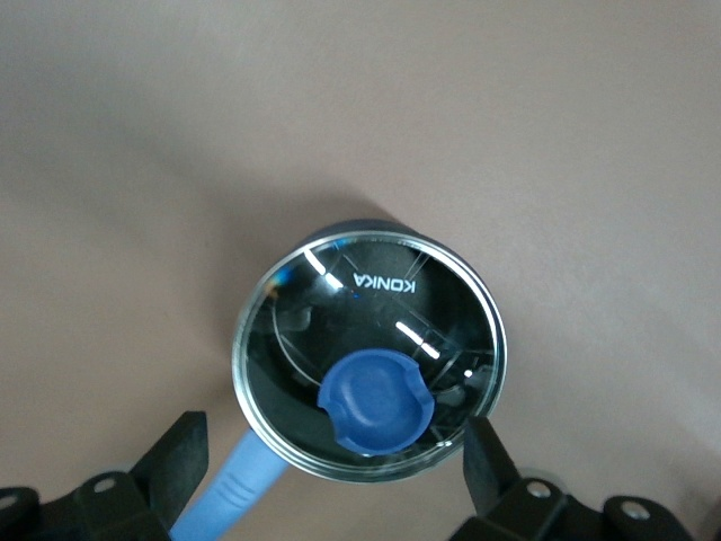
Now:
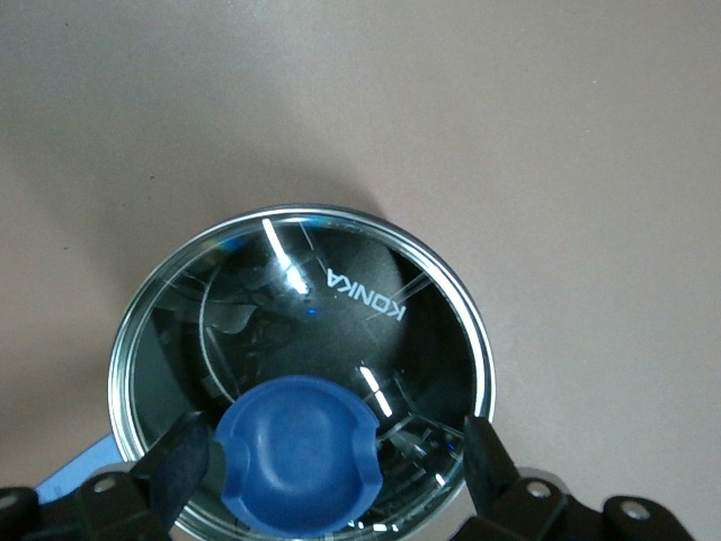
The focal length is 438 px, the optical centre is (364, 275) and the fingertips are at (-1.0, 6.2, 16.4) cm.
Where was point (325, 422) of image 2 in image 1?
[385, 375]
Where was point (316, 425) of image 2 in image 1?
[380, 378]
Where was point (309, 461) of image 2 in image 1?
[383, 402]
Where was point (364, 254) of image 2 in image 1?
[374, 254]
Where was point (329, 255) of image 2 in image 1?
[351, 264]
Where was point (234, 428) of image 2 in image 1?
[329, 396]
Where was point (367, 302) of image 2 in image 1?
[387, 287]
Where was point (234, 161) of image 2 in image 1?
[261, 212]
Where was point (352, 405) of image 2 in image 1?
[397, 358]
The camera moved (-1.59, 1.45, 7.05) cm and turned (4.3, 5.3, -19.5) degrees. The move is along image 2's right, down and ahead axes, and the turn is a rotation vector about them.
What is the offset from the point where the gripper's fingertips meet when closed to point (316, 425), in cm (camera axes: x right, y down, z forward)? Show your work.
Same point in image 1: (380, 378)
Lens distortion: small
Corrected for the turn = (380, 378) rotated by (-4.3, -5.3, 19.5) degrees = (298, 406)
Disparity in y = 406 − 425 = -19 px
Pixels from centre = 406 − 275 = 131 px
Depth = (focal length × move down − pixels from centre × move ahead) / disparity = (438 × 1.45 − 131 × 7.05) / (-19) = (635.1 − 923.55) / (-19) = -288.45 / (-19) = 15.2 cm
Right of the camera = (x − centre x) × depth / focal length = (316 − 364) × 15.2 / 438 = -1.7 cm
Down from the camera = (y − centre y) × depth / focal length = (425 − 275) × 15.2 / 438 = 5.2 cm
Offset = (right, down, depth) − fingertips = (-1.7, 5.2, 15.2) − (-1.0, 6.2, 16.4) = (-0.7, -1.0, -1.2) cm
Between the fingers? maybe
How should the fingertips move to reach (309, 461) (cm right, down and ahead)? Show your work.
Same point in image 1: (383, 402)
Lens distortion: small
Corrected for the turn = (383, 402) rotated by (-4.3, -5.3, 19.5) degrees = (293, 431)
Disparity in y = 431 − 461 = -30 px
Pixels from centre = 431 − 275 = 156 px
Depth = (focal length × move down − pixels from centre × move ahead) / disparity = (438 × 1.45 − 156 × 7.05) / (-30) = (635.1 − 1099.8) / (-30) = -464.7 / (-30) = 15.5 cm
Right of the camera = (x − centre x) × depth / focal length = (309 − 364) × 15.5 / 438 = -1.9 cm
Down from the camera = (y − centre y) × depth / focal length = (461 − 275) × 15.5 / 438 = 6.6 cm
Offset = (right, down, depth) − fingertips = (-1.9, 6.6, 15.5) − (-1.0, 6.2, 16.4) = (-0.9, 0.4, -0.9) cm
Between the fingers? yes
